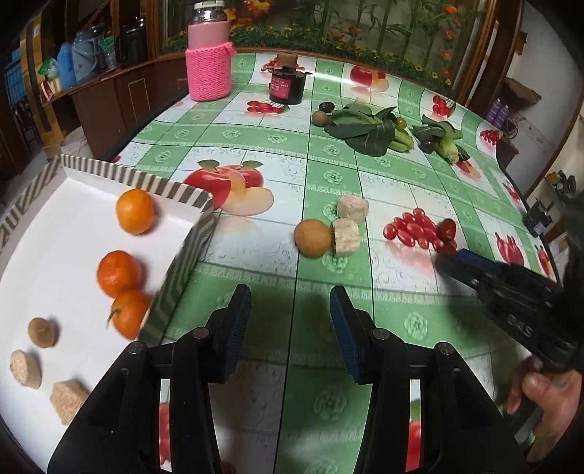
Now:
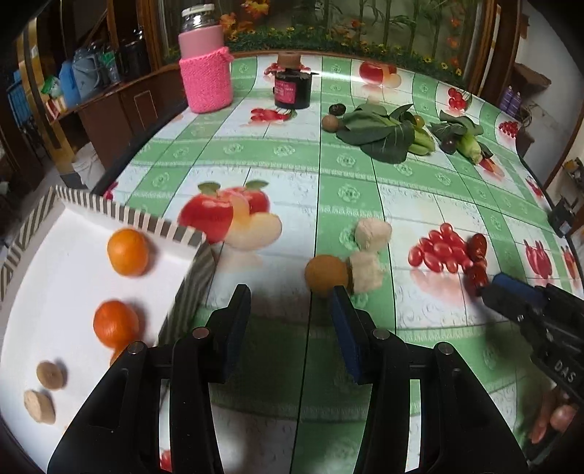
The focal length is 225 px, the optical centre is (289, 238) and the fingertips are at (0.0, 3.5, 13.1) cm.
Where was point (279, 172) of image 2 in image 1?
[272, 156]
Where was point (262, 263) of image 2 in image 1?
[256, 226]
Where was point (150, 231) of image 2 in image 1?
[158, 194]
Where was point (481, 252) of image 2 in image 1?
[451, 233]
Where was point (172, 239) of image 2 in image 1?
[178, 201]
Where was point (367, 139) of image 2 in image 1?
[351, 134]
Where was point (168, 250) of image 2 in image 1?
[172, 213]
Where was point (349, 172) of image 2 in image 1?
[334, 160]
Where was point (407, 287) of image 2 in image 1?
[382, 256]
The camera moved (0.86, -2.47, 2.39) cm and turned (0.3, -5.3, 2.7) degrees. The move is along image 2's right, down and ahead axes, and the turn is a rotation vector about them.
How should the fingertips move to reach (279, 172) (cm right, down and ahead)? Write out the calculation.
In image 1: (272, 156)
Lens distortion: too large to triangulate
Estimated depth: about 21.3 cm
Right of the camera: about -1.0 cm
Down from the camera: about -6.4 cm
From the fingertips = (right, down, depth) - fingertips = (-1.0, -6.4, 21.3) - (0.0, 3.5, 13.1) = (-1.0, -9.9, 8.2) cm
Between the fingers? no
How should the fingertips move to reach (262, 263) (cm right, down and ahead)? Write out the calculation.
In image 1: (256, 226)
Lens distortion: small
Without the rotation = (256, 226) rotated by (-0.3, 5.3, -2.7) degrees = (277, 228)
Disparity in y = 228 - 263 = -35 px
Pixels from centre = 228 - 238 = -10 px
Depth = (focal length * move down - pixels from centre * move ahead) / disparity = (225 * (-2.47) - (-10) * 2.39) / (-35) = (-555.75 - (-23.9)) / (-35) = -531.85 / (-35) = 15.2 cm
Right of the camera = (x - centre x) * depth / focal length = (262 - 289) * 15.2 / 225 = -1.8 cm
Down from the camera = (y - centre y) * depth / focal length = (263 - 238) * 15.2 / 225 = 1.7 cm
From the fingertips = (right, down, depth) - fingertips = (-1.8, 1.7, 15.2) - (0.0, 3.5, 13.1) = (-1.8, -1.8, 2.1) cm
Between the fingers? no
